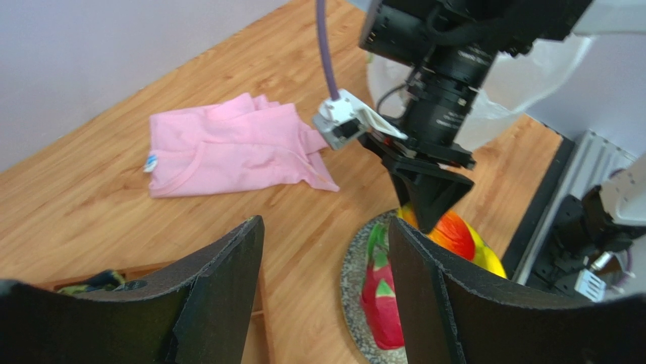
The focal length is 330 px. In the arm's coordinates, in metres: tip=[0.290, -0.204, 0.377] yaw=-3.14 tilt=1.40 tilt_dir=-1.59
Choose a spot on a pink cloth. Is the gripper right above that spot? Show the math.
Pink cloth: pixel (236, 145)
Where the gripper would land: (298, 327)
Gap right in the image ≈ -0.122 m
Gap up in the image ≈ 0.277 m
Image right, in the arm's axes = (cos(yaw), sin(yaw)) = (cos(-3.14), sin(-3.14)) = (-1.000, -0.002)
Image up, in the arm's axes = (-sin(yaw), cos(yaw)) = (0.002, -1.000)
Move = gap right * image right + gap up * image up = -0.122 * (-1.000, -0.002) + 0.277 * (0.002, -1.000) = (0.123, -0.277) m
Goal = tip + move = (0.290, -0.204) + (0.123, -0.277) = (0.413, -0.481) m
Length of the move = sqrt(0.123^2 + (-0.277)^2) = 0.303 m
Lined up (within 0.02 m)? 0.303 >= 0.02, so no
